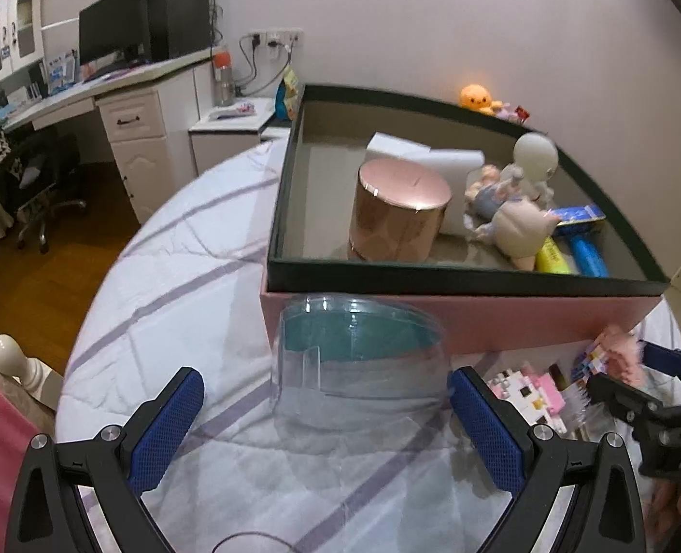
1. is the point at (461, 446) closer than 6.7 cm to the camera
no
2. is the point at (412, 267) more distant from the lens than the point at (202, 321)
no
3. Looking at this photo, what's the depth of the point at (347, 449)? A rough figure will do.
10 cm
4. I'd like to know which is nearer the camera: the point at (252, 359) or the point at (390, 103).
the point at (252, 359)
